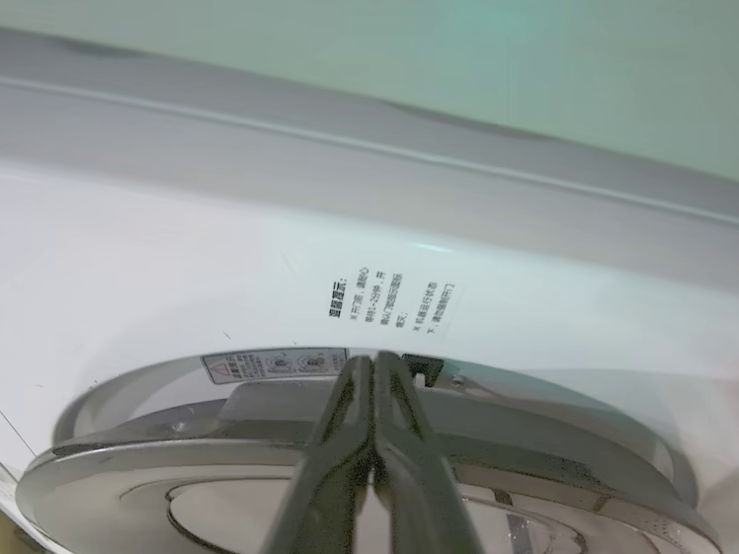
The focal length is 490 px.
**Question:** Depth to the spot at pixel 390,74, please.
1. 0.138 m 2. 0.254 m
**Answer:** 1. 0.138 m

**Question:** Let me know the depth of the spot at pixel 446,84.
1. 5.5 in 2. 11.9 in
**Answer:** 1. 5.5 in

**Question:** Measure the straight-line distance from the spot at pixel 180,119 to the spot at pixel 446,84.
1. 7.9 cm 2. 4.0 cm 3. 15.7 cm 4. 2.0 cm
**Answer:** 1. 7.9 cm

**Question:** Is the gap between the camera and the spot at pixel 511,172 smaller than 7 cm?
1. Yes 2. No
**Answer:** 2. No

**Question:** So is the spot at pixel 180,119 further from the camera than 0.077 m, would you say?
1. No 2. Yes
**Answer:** 2. Yes

